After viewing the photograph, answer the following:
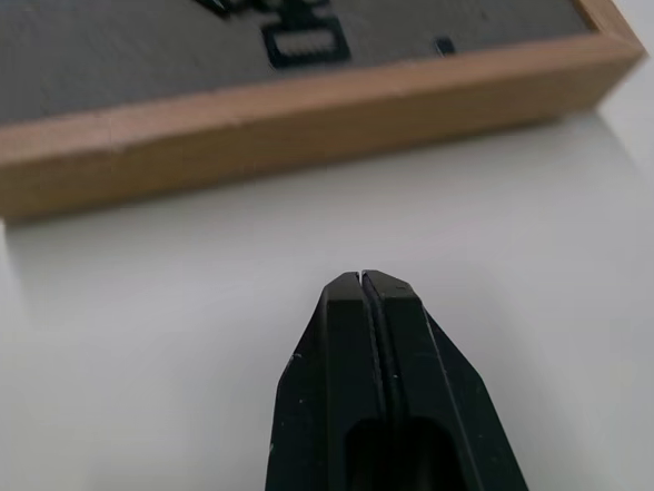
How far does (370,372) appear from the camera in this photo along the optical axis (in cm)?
6.3

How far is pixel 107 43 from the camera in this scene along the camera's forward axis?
121 millimetres

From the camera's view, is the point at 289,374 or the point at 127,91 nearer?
the point at 289,374

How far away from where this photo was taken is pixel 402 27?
0.434 feet

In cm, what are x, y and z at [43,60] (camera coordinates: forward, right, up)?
(11.8, -7.8, 5.1)

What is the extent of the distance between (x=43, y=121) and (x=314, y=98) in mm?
68

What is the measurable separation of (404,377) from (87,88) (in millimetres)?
111

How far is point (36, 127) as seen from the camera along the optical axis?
10.5 cm

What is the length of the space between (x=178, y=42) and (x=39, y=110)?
4.1cm

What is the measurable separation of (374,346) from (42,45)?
124 mm

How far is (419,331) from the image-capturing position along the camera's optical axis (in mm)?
69

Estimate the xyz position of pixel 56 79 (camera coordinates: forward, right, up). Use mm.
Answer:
(116, -73, 45)

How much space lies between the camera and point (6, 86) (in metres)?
0.114

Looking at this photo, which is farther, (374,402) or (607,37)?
(607,37)

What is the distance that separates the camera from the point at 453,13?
0.444 feet

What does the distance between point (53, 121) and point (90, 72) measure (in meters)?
0.020

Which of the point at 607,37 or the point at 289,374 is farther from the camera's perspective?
the point at 607,37

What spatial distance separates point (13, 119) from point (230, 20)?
0.065 m

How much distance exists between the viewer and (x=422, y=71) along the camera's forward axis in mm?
121

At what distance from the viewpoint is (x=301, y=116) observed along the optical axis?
0.377 ft

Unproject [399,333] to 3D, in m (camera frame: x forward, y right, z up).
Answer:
(0.068, 0.011, -0.014)
